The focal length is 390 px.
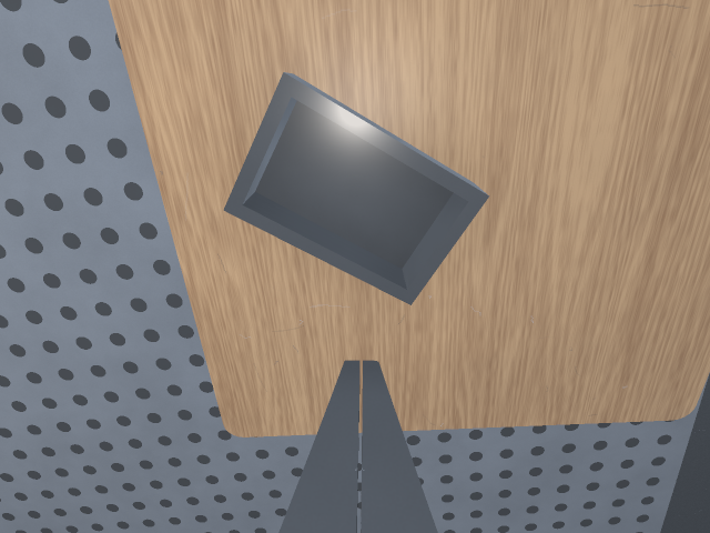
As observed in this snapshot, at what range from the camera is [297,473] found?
32.8cm

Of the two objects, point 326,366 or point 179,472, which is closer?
point 326,366

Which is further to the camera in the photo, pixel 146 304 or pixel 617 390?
pixel 617 390

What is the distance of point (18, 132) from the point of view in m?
0.214

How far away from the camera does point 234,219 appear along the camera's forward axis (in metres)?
0.234

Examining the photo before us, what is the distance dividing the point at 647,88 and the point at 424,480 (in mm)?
314

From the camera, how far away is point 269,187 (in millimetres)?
222

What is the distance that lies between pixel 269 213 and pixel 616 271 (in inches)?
8.48

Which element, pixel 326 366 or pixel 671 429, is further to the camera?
pixel 671 429

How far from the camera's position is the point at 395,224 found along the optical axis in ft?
0.759

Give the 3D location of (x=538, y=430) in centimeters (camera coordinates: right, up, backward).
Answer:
(14.3, -12.7, -30.6)

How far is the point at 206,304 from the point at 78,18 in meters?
0.165

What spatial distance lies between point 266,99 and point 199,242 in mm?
94

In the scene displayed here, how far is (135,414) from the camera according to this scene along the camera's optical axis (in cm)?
30.1

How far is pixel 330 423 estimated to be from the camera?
4.21 inches

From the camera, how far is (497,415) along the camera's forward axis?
29.8 cm

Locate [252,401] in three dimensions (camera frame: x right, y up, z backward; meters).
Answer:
(-0.077, -0.101, -0.293)

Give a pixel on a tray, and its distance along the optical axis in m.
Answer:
(351, 191), 0.223 m
